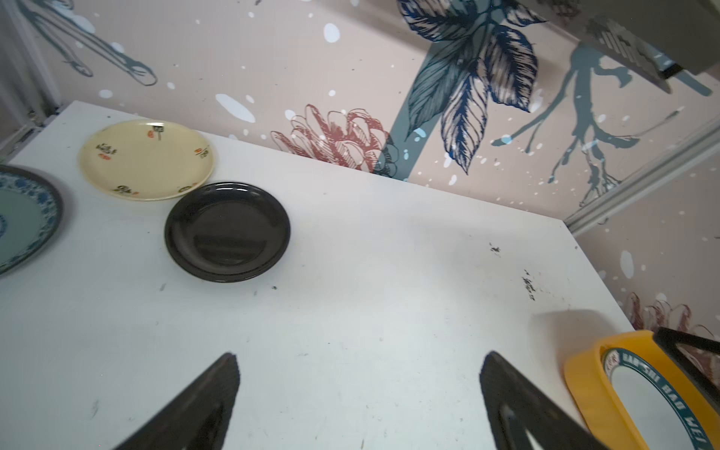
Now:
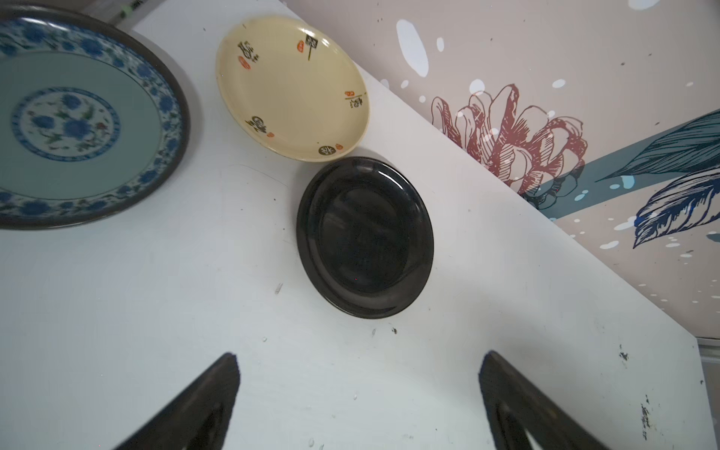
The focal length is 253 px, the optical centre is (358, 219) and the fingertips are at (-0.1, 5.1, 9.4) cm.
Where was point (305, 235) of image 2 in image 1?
[174, 248]
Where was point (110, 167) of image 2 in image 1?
[2, 248]
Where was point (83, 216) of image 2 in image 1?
out of view
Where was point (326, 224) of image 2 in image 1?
[193, 234]
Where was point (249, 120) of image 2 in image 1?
[114, 188]
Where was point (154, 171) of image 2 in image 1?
[38, 240]
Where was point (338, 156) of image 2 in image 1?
[192, 189]
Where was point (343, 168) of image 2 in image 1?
[193, 196]
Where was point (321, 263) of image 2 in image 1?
[196, 260]
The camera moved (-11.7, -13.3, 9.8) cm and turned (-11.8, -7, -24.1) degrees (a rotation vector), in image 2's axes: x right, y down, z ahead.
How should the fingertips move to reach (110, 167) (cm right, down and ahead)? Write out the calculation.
In image 1: (2, 248)
Lens distortion: small
Corrected for the turn = (2, 248) rotated by (11.8, 7, 24.1) degrees = (92, 68)
Disparity in y = 68 − 167 = -99 px
Pixels from centre = 68 − 219 = -151 px
Depth = (focal length × move down − pixels from centre × move ahead) ÷ disparity = (253 × (-13.3) − (-151) × 9.8) ÷ (-99) = (-3364.9 − (-1479.8)) ÷ (-99) = -1885.1 ÷ (-99) = 19.0 cm
Right of the camera ≈ -18.7 cm
Down from the camera ≈ -3.7 cm
From the fingertips = (right, down, depth) − fingertips = (-18.7, -3.7, 19.0) − (-0.1, 5.1, 9.4) = (-18.6, -8.8, 9.6) cm
Between the fingers? no
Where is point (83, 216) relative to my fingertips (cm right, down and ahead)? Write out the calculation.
In image 1: out of view, so can't triangulate
Depth by eye ≈ 16.3 cm
Right of the camera = (x − centre x) × depth ÷ focal length = (83 − 358) × 16.3 ÷ 253 = -17.7 cm
Down from the camera = (y − centre y) × depth ÷ focal length = (216 − 219) × 16.3 ÷ 253 = -0.2 cm
From the fingertips = (right, down, depth) − fingertips = (-17.7, -0.2, 16.3) − (-0.1, 5.1, 9.4) = (-17.6, -5.3, 6.9) cm
Between the fingers? no
